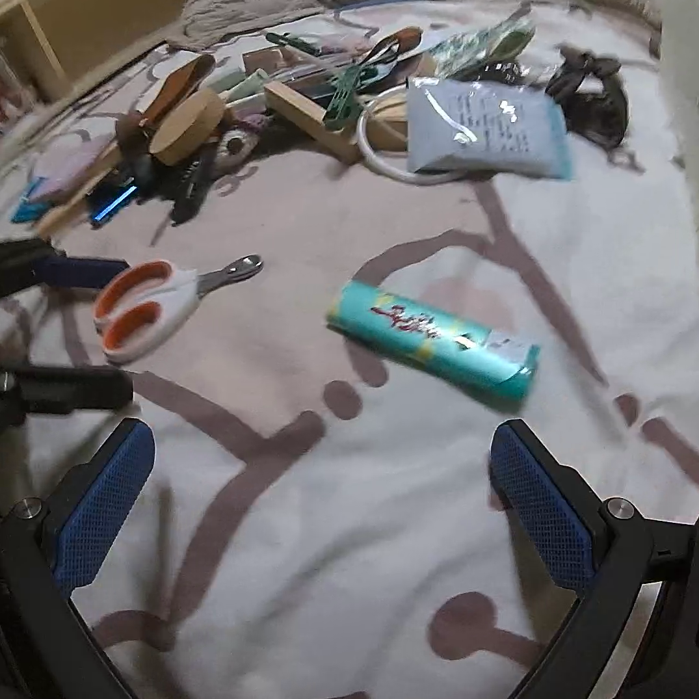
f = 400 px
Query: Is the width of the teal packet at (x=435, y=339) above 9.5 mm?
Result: Yes
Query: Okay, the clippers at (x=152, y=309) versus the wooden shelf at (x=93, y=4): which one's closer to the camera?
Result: The clippers
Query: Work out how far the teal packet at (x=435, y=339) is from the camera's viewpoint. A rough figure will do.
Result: ~135 mm
